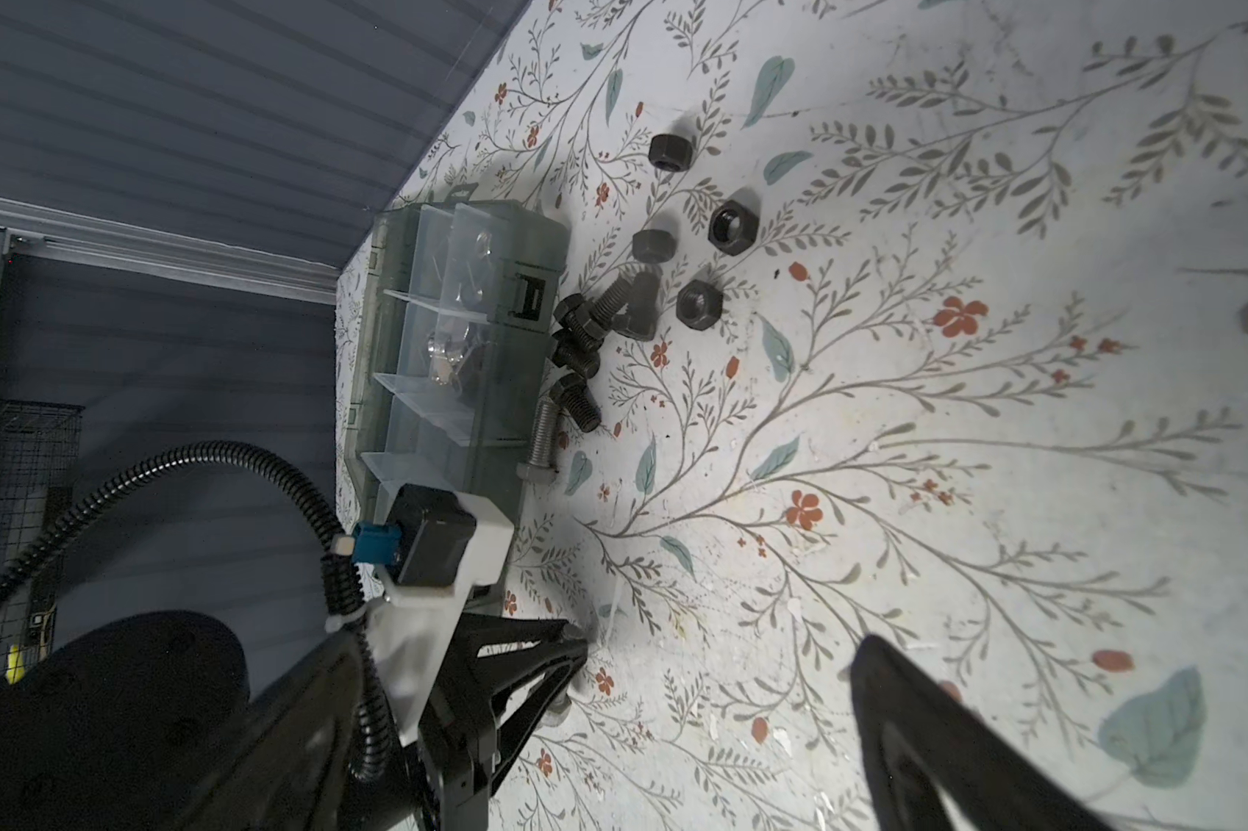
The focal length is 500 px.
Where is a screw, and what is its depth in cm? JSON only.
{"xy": [536, 471], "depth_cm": 32.2}
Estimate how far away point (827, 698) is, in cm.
19.7
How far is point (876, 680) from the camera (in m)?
0.09
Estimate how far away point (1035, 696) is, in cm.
15.2
